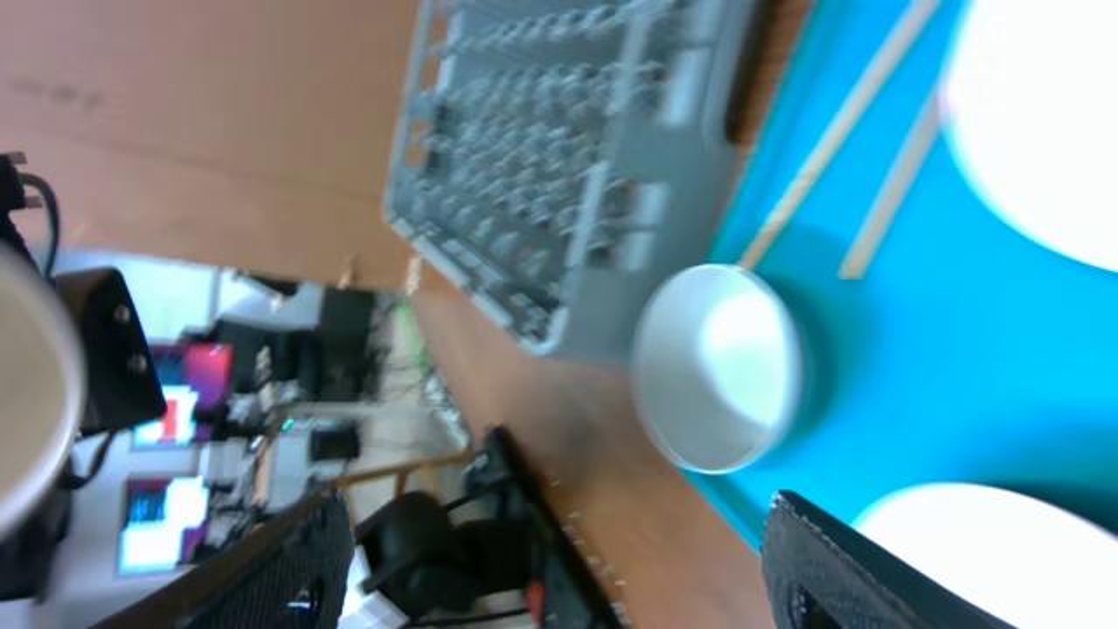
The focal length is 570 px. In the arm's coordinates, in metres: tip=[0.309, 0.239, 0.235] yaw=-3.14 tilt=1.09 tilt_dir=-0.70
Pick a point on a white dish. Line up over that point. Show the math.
White dish: pixel (717, 355)
Where the gripper would land: (1043, 462)
Error right in the image ≈ -0.166 m
Error up in the image ≈ 0.058 m
Image right, in the arm's axes = (cos(yaw), sin(yaw)) = (cos(-3.14), sin(-3.14)) = (-1.000, -0.002)
Image up, in the arm's axes = (-sin(yaw), cos(yaw)) = (0.002, -1.000)
Move = error right × image right + error up × image up = -0.166 × (-1.000, -0.002) + 0.058 × (0.002, -1.000) = (0.166, -0.058) m
Target = tip + move = (0.309, 0.239) + (0.166, -0.058) = (0.475, 0.181) m
Length of the move = √(0.166² + (-0.058)²) = 0.176 m
Lined up already (within 0.02 m)? 0.176 ≥ 0.02, so no
